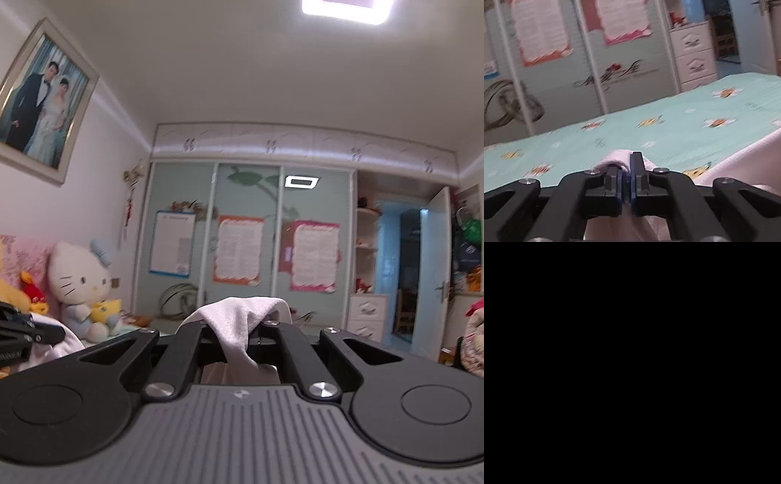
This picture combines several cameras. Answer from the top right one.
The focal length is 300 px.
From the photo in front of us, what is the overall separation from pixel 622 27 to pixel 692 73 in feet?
2.507

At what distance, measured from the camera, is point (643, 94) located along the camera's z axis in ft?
8.533

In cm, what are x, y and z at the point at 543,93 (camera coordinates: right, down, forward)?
(-75.6, -22.1, 243.3)

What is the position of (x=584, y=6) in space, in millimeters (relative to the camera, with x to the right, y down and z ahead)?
(-395, -939, 2294)

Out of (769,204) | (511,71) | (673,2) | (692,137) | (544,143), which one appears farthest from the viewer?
(673,2)

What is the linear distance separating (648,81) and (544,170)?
1584 mm

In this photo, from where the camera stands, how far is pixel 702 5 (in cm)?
507.4

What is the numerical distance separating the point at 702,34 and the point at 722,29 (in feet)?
9.275

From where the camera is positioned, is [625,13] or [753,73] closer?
[753,73]

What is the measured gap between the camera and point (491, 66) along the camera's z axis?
2257 millimetres

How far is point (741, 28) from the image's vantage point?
3.225 m

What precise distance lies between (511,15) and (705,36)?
5.644ft

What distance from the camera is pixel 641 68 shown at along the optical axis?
2.536 m

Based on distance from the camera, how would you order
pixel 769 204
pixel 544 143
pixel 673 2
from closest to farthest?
pixel 769 204, pixel 544 143, pixel 673 2

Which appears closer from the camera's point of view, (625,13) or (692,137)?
(692,137)

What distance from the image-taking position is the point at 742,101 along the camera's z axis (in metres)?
1.377

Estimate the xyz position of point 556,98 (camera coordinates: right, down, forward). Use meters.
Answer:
(-0.647, -0.190, 2.465)

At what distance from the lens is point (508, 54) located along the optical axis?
2268 mm

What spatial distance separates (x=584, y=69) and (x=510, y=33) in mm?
705

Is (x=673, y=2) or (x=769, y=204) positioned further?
(x=673, y=2)

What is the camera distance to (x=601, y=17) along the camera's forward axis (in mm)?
2349

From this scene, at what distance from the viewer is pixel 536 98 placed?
7.964 feet

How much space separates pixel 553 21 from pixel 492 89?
777 millimetres
